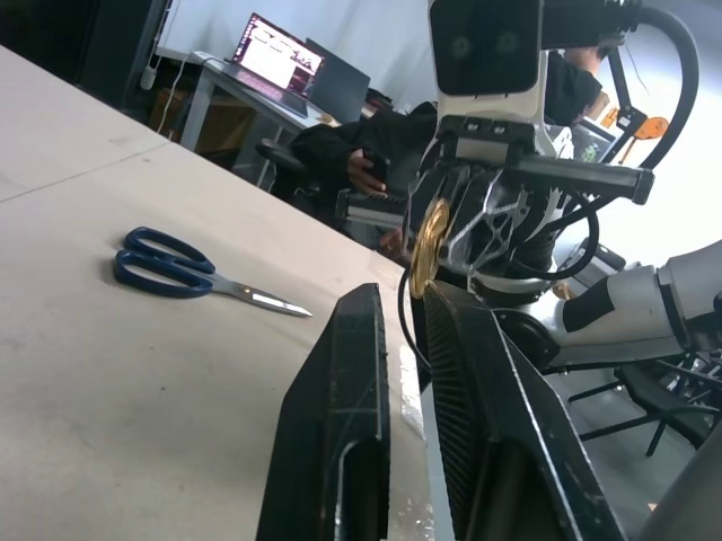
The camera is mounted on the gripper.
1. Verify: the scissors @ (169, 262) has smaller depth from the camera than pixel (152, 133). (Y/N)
Y.
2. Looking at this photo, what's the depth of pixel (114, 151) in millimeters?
About 495 mm from the camera.
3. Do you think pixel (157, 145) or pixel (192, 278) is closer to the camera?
Should be pixel (192, 278).
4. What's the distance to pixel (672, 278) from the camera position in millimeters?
300 mm or so.
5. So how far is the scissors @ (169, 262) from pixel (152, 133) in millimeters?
Around 307 mm, point to point.
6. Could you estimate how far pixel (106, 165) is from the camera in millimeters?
Roughly 459 mm from the viewpoint.
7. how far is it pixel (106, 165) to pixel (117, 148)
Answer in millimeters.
The distance is about 56 mm.
